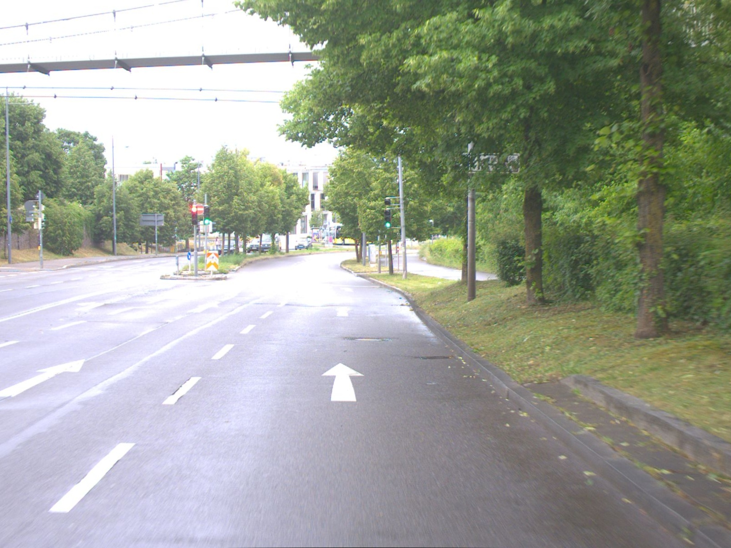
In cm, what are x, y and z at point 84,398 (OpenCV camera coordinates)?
(-279, 124, 1558)

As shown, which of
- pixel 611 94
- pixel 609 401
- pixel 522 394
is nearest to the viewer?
pixel 609 401

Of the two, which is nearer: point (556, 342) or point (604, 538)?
point (604, 538)

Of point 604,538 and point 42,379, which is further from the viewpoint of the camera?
point 42,379

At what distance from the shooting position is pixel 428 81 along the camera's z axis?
24.8 metres

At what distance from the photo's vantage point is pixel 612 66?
22.7 metres

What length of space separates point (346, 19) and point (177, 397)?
10405 millimetres

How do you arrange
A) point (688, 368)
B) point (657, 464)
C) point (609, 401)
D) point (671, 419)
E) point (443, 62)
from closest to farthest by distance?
point (657, 464) → point (671, 419) → point (609, 401) → point (688, 368) → point (443, 62)

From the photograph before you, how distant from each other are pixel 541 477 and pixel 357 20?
1547 cm

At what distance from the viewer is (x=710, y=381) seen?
13080 millimetres

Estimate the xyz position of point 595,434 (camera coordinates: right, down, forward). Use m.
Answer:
(1.73, 1.20, 11.77)

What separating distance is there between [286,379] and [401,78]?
9741 millimetres

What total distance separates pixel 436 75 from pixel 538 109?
1.56 metres

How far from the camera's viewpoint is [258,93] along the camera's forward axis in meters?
43.5

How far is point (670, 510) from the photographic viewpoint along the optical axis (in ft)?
28.0

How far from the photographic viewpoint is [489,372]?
1853 cm

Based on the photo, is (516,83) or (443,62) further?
(443,62)

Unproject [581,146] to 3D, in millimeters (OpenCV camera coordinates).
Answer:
(3187, -1868, 23117)

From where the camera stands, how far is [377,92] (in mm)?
25878

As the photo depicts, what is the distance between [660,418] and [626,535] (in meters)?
2.98

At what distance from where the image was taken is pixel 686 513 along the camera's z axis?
848 cm

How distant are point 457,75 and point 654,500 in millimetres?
13839

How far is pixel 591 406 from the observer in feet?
45.5
